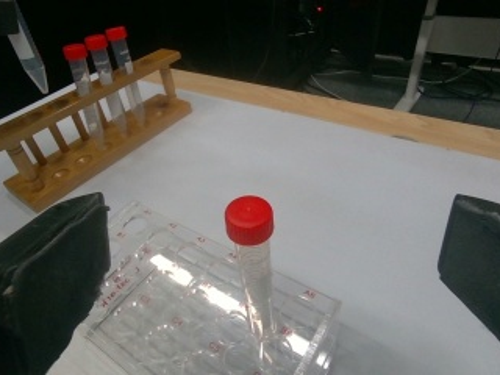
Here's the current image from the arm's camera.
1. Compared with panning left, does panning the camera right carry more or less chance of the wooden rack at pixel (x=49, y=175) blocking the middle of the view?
Less.
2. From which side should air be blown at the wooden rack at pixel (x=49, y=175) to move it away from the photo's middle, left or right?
Right.
